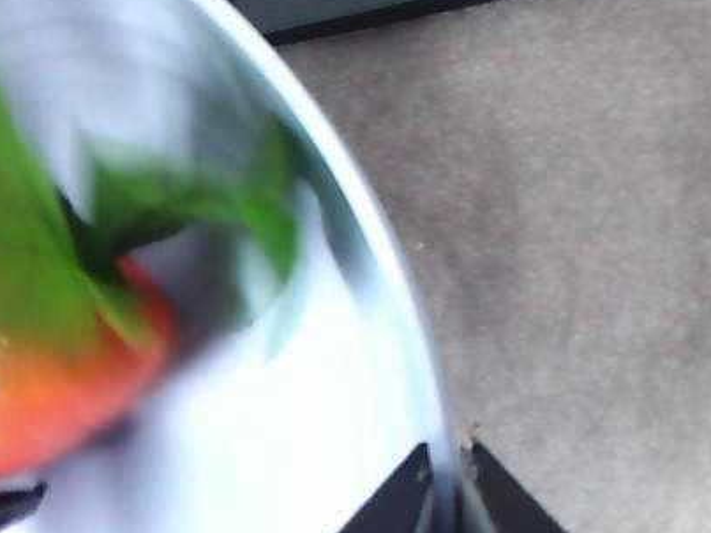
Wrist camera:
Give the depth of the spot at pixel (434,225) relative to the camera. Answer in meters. Looks like 0.264 meters.
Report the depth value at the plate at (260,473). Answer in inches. I'd say 6.8 inches.
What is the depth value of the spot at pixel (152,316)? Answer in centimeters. 18.1 centimeters.
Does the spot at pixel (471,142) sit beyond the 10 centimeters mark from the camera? yep
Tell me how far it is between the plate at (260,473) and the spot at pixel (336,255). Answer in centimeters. Roughly 5.1 centimeters.
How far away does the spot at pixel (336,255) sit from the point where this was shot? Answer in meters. Somewhere near 0.159 meters.
